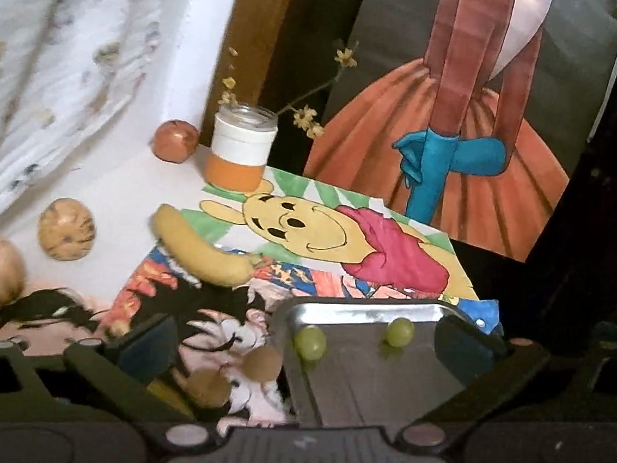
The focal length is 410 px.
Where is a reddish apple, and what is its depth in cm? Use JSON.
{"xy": [175, 140], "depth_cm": 53.6}
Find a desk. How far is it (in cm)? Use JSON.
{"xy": [122, 192], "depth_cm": 43.9}
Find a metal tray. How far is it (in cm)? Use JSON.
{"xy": [356, 312], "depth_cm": 36.4}
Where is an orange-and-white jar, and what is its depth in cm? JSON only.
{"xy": [242, 153], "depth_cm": 50.7}
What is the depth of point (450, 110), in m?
0.774
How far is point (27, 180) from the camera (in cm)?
28.2
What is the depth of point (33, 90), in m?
0.263
